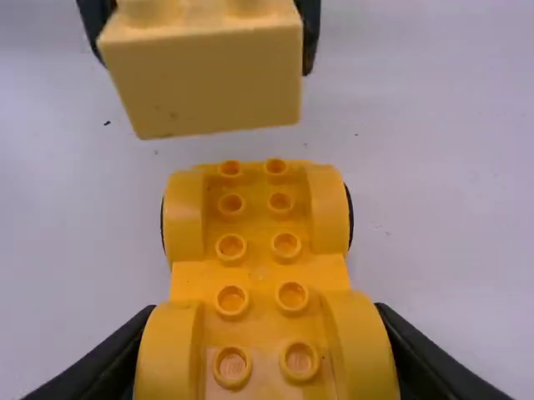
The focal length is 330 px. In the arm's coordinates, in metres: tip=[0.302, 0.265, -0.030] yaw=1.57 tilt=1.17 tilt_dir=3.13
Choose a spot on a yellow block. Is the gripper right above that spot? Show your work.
Yellow block: pixel (195, 66)
Going straight down, the gripper lands at: (270, 323)
Gap right in the image: about -0.014 m
Gap up in the image: about 0.015 m
Image right, in the arm's axes = (cos(yaw), sin(yaw)) = (cos(1.57), sin(1.57)) = (0.001, 1.000)
Image up, in the arm's axes = (-sin(yaw), cos(yaw)) = (-1.000, 0.001)
Move = gap right * image right + gap up * image up = -0.014 * (0.001, 1.000) + 0.015 * (-1.000, 0.001) = (-0.015, -0.014) m
Goal = tip + move = (0.302, 0.265) + (-0.015, -0.014) = (0.287, 0.251) m
Length of the move = sqrt((-0.015)^2 + (-0.014)^2) = 0.021 m
Lined up (within 0.02 m)? 0.021 >= 0.02, so no
